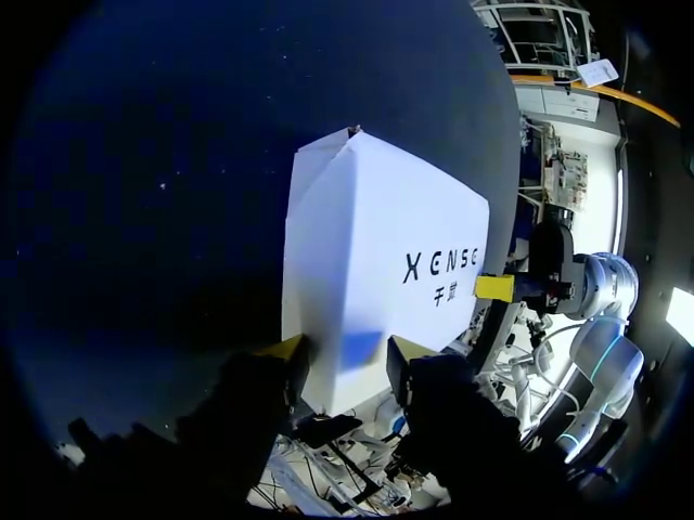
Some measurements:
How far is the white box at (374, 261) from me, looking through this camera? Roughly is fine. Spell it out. Ten centimetres
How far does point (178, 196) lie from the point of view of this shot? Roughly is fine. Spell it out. Seven centimetres
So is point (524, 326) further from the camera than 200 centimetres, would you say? Yes
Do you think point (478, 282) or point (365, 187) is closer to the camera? Point (365, 187)
